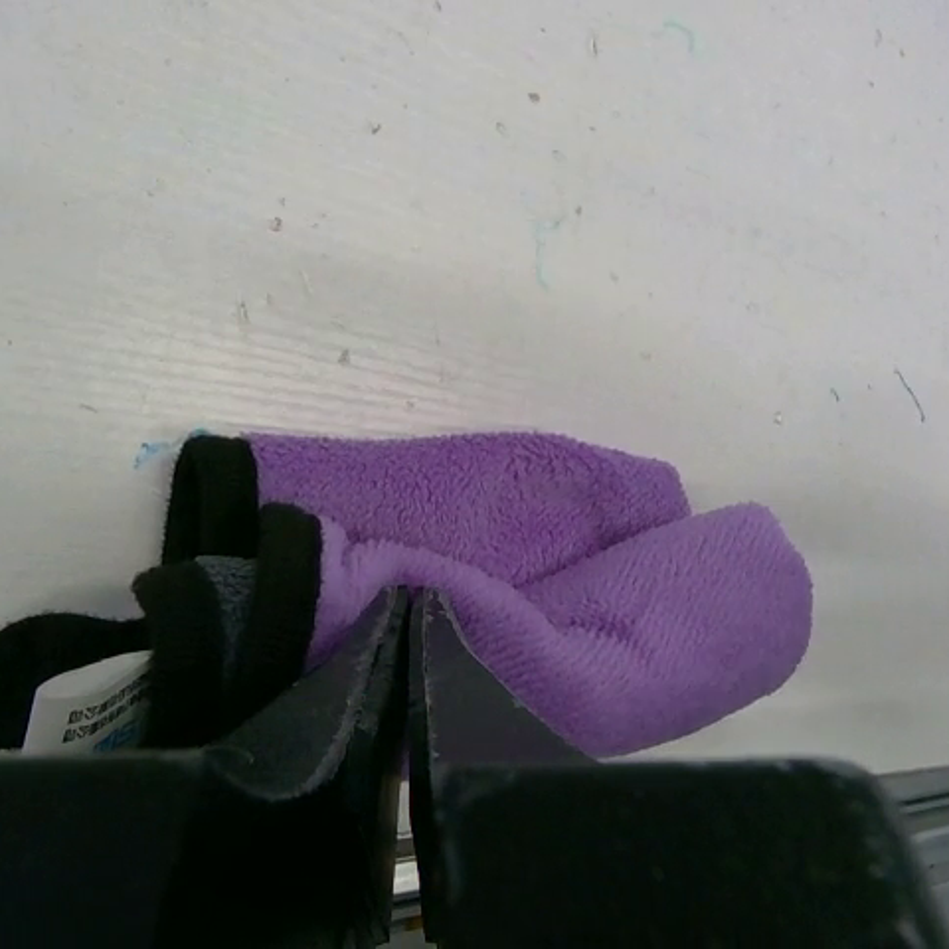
Quick sanity check: is the white printed care label at (87, 710) closer than 5.3 inches to the end effector tips? True or false? True.
